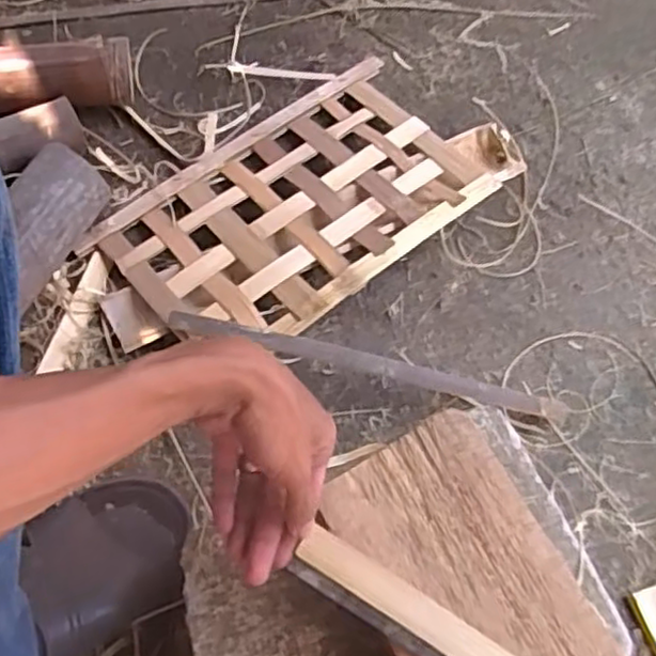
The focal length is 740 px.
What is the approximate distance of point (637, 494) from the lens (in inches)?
26.99

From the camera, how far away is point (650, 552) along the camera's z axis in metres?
0.667

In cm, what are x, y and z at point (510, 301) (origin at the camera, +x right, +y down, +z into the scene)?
(17.9, -2.8, 74.9)

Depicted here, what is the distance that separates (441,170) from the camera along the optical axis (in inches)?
30.16

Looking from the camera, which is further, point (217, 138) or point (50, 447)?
point (217, 138)

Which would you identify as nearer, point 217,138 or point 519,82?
point 217,138

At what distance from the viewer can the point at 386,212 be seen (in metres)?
0.738

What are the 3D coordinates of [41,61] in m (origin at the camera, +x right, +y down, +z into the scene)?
(-0.300, -0.278, 0.728)

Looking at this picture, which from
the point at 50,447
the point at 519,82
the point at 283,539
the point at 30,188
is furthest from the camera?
the point at 519,82

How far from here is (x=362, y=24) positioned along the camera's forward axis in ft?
2.860

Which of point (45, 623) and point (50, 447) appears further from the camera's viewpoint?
point (45, 623)

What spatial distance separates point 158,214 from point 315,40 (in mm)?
304

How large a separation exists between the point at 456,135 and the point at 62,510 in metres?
0.545

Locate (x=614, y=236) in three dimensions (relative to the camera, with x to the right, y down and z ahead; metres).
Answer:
(0.297, -0.097, 0.788)

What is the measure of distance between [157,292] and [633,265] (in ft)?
1.581

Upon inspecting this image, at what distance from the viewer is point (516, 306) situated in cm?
74.9

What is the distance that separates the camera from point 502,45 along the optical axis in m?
0.881

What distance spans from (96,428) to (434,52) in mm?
690

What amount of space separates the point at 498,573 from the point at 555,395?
0.247 metres

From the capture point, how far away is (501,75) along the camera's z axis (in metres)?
0.862

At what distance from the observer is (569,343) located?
2.416 feet

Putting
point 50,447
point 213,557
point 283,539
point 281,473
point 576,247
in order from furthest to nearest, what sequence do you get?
point 576,247 → point 213,557 → point 283,539 → point 281,473 → point 50,447

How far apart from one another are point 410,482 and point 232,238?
0.319m
